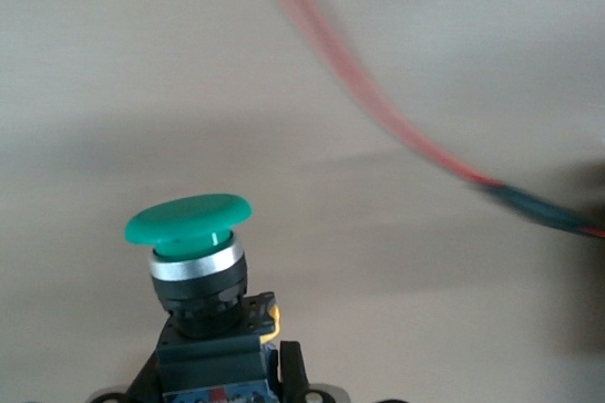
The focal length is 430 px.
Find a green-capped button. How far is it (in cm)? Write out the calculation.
Position in the image: (183, 228)
Opposite edges: (125, 238), (247, 217)
Size in pixels = sqrt((247 - 125)**2 + (238 - 217)**2) = 124 px
Real size ~ 3.7 cm
Depth = focal length * real size / size in pixels = 430 * 3.7 / 124 = 12.8 cm
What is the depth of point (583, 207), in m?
0.22
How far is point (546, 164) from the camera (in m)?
0.21
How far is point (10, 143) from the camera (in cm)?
23.2
